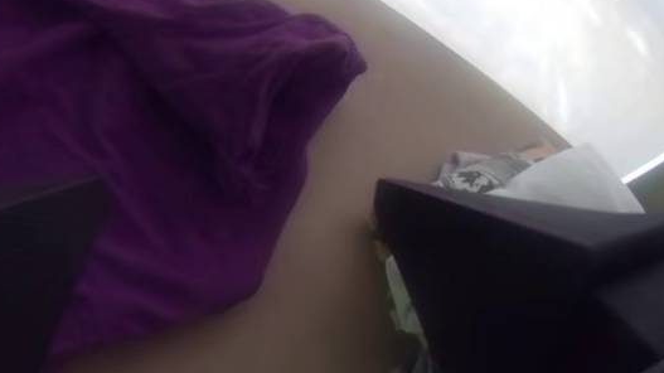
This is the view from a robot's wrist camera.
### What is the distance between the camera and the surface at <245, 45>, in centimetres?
27.1 centimetres

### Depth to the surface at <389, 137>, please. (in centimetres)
36.6 centimetres

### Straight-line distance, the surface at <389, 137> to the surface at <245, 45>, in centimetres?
15.2 centimetres

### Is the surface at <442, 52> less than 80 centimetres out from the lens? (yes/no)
Yes

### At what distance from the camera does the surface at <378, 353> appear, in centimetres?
29.6 centimetres

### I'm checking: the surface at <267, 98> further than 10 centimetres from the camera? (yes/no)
Yes

